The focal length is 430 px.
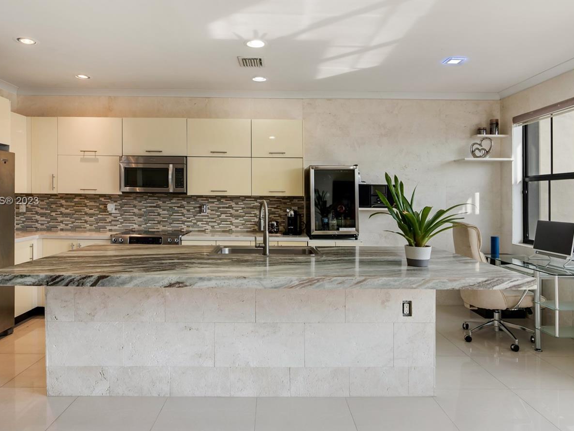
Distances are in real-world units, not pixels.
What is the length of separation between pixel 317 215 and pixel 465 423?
100 inches

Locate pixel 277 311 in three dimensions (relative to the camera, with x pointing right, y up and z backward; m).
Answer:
(-0.06, -0.58, -2.66)

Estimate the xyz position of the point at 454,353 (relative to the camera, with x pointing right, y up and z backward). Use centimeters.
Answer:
(137, -113, -366)

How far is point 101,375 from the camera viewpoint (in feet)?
8.76

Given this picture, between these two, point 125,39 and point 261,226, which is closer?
point 125,39

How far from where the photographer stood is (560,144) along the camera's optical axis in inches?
178

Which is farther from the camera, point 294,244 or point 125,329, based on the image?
point 294,244

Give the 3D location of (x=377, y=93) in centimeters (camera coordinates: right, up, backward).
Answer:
(106, 143, -507)

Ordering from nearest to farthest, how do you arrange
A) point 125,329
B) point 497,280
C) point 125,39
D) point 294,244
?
point 497,280 < point 125,329 < point 125,39 < point 294,244

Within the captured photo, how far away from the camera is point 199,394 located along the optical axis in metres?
2.71

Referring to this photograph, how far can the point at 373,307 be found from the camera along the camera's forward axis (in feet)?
8.83

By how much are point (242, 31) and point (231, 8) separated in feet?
1.28

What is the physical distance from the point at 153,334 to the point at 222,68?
8.41 ft

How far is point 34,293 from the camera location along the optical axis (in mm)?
4517

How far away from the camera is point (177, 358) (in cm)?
267

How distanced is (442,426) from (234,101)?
152 inches

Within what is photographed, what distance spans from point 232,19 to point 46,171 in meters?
2.96

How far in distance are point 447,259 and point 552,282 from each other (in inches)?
89.8

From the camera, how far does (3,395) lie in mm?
2713

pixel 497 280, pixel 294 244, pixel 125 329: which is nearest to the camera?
pixel 497 280

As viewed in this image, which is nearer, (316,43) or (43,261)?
(43,261)

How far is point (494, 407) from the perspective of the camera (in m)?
2.71

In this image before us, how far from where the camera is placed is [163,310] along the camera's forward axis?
2.63 metres
